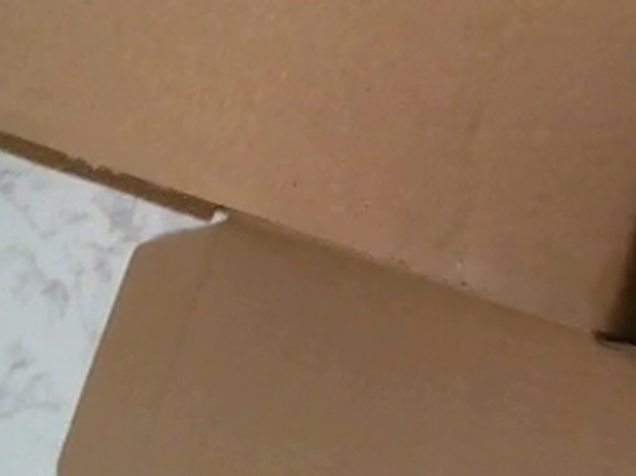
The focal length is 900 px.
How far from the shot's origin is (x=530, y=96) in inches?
5.00

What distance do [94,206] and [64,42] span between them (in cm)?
27.8

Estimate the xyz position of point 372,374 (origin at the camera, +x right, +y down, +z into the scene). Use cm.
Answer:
(2.1, 5.1, 33.6)

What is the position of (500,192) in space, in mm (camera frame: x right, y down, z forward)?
(26, -7, 127)

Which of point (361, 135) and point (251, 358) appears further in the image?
point (251, 358)

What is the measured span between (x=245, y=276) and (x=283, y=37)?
0.24 metres

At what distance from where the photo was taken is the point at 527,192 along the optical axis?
0.12 m

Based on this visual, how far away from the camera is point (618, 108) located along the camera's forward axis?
4.61 inches

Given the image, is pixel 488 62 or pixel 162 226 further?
pixel 162 226

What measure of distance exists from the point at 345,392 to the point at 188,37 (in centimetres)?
19.1

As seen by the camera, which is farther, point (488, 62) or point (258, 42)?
point (258, 42)

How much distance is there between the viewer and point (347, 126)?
0.15 metres

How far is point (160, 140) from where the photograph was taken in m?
0.18

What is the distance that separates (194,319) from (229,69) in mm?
249

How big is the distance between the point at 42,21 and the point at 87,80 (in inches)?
1.11

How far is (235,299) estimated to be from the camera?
1.296 feet

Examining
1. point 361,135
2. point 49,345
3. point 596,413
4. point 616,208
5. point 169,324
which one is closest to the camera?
point 616,208

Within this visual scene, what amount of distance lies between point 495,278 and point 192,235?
31.1cm

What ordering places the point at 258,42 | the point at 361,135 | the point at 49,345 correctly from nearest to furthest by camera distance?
the point at 361,135
the point at 258,42
the point at 49,345

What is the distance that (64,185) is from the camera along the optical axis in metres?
0.50

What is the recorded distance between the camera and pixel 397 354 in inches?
13.00

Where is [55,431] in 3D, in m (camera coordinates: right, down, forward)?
(-0.122, 0.092, 0.456)

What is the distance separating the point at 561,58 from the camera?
4.91 inches
